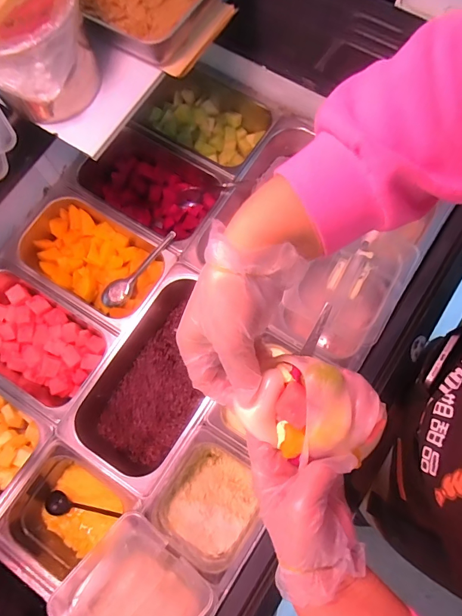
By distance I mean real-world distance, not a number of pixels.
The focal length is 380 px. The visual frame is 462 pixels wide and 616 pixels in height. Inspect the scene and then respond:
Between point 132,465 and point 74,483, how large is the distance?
10.5 centimetres

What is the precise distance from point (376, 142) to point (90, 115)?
41.3 centimetres

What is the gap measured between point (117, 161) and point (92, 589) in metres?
0.708

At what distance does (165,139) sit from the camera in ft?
2.323

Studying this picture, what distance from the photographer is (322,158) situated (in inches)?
10.17

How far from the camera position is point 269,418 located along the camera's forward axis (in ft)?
0.994

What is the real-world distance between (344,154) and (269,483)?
0.247 m

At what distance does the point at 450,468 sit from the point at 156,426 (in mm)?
459

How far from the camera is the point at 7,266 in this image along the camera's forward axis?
2.123ft

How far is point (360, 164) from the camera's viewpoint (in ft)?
0.818

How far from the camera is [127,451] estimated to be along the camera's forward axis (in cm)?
60.6

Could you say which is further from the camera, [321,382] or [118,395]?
[118,395]

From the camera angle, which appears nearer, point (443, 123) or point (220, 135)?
point (443, 123)

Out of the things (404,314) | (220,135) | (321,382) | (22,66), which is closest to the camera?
(321,382)

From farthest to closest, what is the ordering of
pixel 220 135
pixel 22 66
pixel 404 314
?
pixel 220 135
pixel 404 314
pixel 22 66

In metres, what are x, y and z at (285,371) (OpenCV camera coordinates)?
(0.046, 0.055, 0.313)

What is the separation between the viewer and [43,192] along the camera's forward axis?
2.288 feet

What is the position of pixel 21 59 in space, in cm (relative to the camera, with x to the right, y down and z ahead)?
(-21.7, -25.4, 42.3)

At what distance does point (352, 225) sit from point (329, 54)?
1.517 ft

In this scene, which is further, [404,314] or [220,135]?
[220,135]

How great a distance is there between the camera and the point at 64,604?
47.3 cm

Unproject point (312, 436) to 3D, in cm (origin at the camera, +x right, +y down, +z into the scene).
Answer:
(6.3, 10.0, 28.3)

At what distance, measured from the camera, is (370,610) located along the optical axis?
26.4 centimetres
